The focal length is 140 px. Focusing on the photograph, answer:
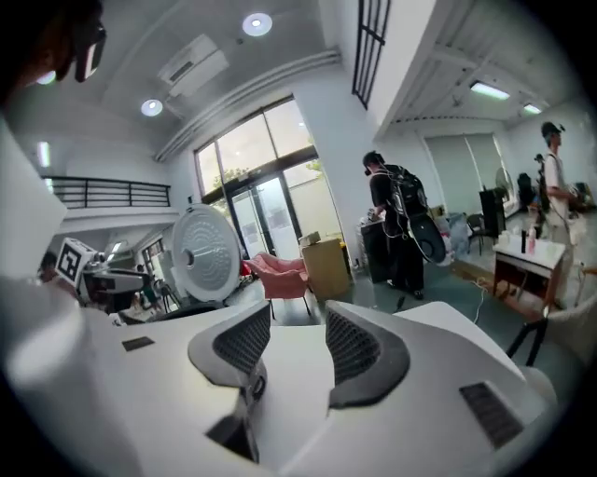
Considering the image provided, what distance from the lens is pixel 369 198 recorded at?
2565mm

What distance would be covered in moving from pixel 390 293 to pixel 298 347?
1670 mm

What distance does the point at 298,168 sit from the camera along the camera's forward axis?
3092 mm

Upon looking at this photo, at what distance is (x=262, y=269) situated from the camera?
1702 millimetres

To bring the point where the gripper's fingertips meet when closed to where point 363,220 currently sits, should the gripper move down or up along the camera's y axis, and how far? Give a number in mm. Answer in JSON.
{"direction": "up", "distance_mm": 251}

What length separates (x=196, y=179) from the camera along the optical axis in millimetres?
3622

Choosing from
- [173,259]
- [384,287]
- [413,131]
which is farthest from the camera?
[413,131]

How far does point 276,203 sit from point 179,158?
12.590 feet

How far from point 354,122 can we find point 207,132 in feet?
13.150

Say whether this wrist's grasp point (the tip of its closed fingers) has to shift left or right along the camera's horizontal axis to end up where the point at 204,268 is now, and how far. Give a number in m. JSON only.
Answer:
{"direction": "left", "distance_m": 0.239}

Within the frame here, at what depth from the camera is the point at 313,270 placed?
6.033 feet

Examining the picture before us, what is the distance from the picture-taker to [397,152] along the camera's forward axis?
2298 mm

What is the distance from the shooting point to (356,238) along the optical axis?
2.686 meters

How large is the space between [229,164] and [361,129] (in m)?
3.407

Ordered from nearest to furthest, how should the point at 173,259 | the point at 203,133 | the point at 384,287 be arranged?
1. the point at 173,259
2. the point at 384,287
3. the point at 203,133

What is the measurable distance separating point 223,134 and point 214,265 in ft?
15.581

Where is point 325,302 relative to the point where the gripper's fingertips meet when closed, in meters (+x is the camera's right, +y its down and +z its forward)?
(0.374, 0.904, 1.702)

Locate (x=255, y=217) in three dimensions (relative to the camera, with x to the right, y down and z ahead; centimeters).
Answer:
(-108.1, -38.6, 342.8)

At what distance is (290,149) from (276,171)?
2.091 feet

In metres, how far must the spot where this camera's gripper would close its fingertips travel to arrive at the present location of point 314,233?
1.742

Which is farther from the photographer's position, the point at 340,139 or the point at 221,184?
the point at 221,184

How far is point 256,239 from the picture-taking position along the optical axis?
3482 mm

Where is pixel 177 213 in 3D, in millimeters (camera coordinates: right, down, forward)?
(-3895, -617, 3722)

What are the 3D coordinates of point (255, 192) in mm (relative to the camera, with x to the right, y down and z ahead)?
(-1078, -1012, 3363)

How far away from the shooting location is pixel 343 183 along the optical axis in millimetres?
2654

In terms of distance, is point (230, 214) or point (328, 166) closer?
point (328, 166)

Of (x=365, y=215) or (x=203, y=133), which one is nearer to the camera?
(x=365, y=215)
